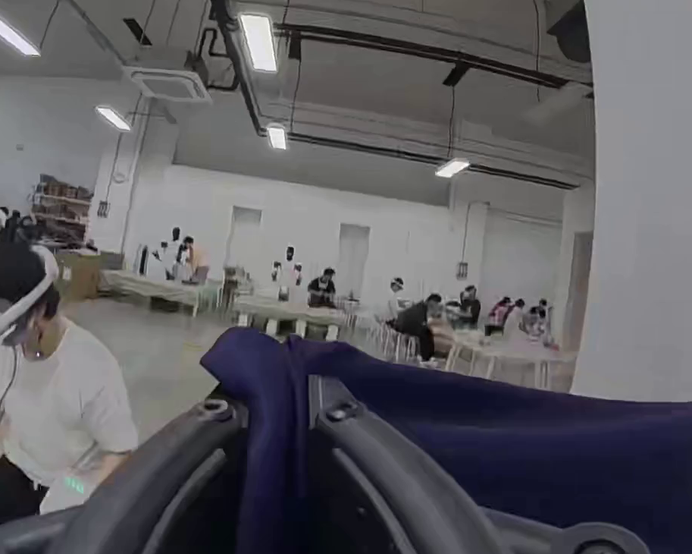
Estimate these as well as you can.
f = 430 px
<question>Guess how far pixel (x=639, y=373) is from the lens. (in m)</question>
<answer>1.013</answer>
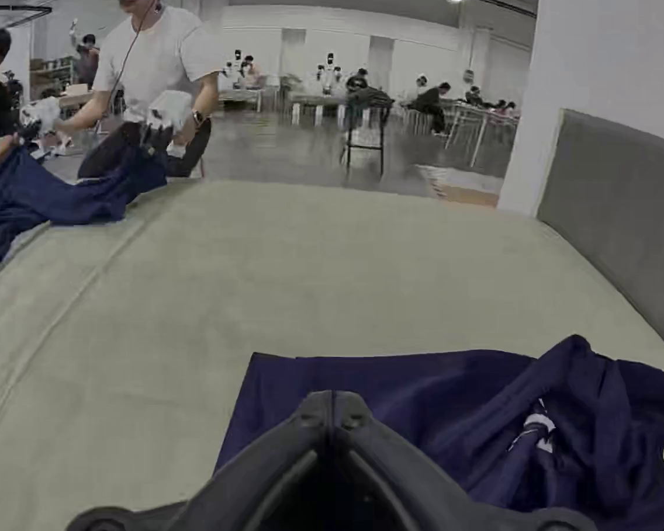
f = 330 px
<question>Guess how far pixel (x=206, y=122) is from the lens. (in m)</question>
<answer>1.225</answer>
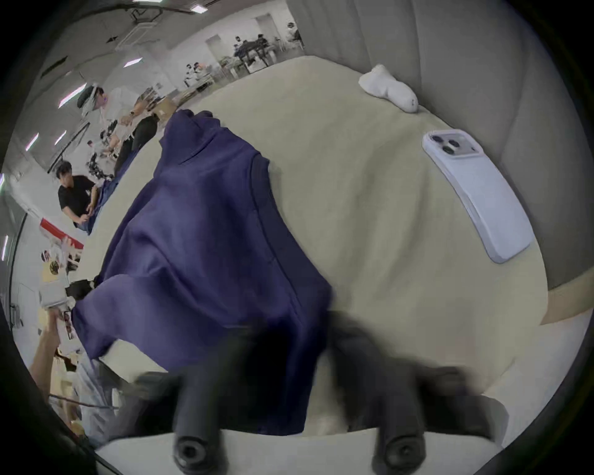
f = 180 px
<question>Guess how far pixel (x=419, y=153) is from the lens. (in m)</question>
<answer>0.145</answer>
